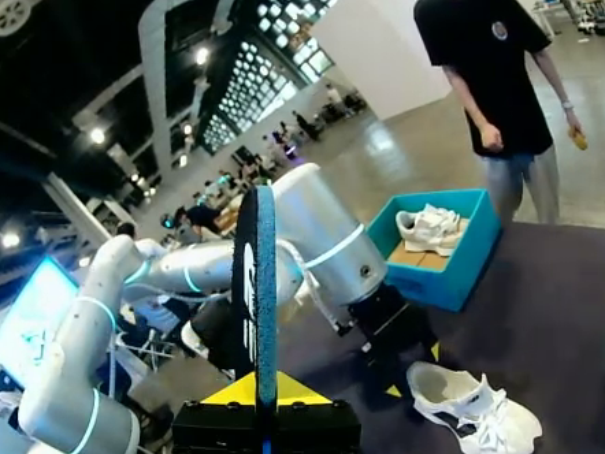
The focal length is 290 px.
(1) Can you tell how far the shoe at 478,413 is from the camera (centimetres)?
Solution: It's roughly 30.1 cm from the lens.
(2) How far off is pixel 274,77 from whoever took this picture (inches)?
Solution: I'd estimate 287.0 in.
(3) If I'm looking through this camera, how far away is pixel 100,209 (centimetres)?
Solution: Roughly 644.0 cm.
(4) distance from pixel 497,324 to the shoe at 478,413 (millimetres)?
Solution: My estimate is 252 mm.
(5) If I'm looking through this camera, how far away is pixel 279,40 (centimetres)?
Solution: 654.4 cm from the camera.
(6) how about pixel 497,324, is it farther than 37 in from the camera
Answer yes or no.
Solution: no
